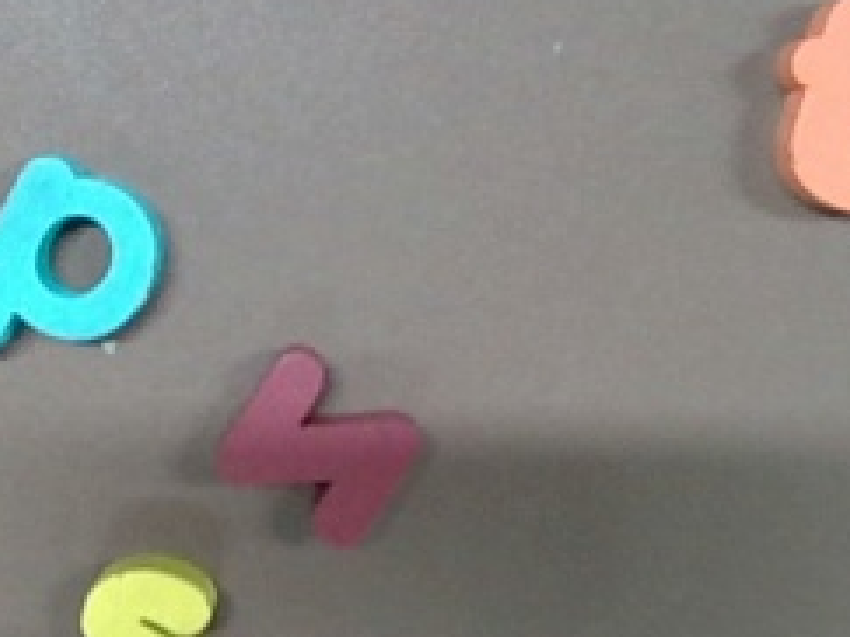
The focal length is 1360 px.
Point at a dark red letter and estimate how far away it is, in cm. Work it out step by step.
Position in the image: (323, 439)
Edges: (245, 400), (389, 500)
Apparent size = sqrt((389 - 245)^2 + (500 - 400)^2) = 175 px
Actual size: about 2.5 cm
Distance = focal length * actual size / apparent size = 1360 * 2.5 / 175 = 19.4 cm
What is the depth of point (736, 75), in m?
0.200
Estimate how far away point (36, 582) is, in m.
0.207
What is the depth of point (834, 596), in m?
0.203
